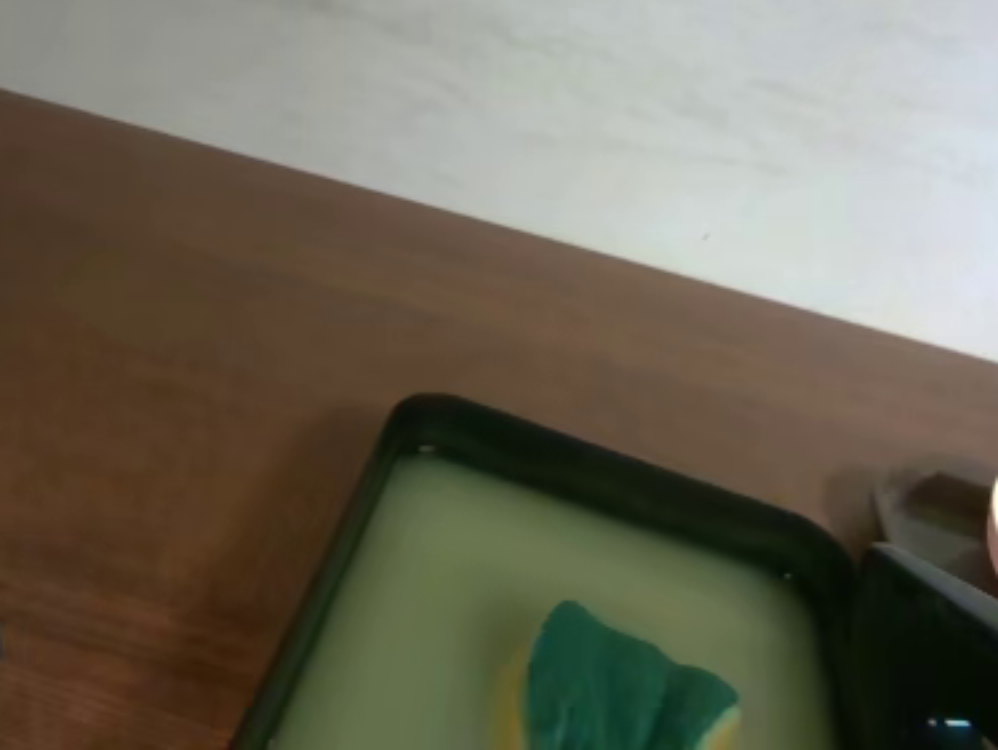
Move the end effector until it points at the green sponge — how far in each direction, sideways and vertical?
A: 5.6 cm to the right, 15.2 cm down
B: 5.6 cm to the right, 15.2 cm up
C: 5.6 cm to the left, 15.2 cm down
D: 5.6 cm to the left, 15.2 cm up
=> A: 5.6 cm to the right, 15.2 cm down
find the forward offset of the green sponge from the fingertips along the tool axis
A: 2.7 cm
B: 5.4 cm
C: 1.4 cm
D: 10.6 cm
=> D: 10.6 cm
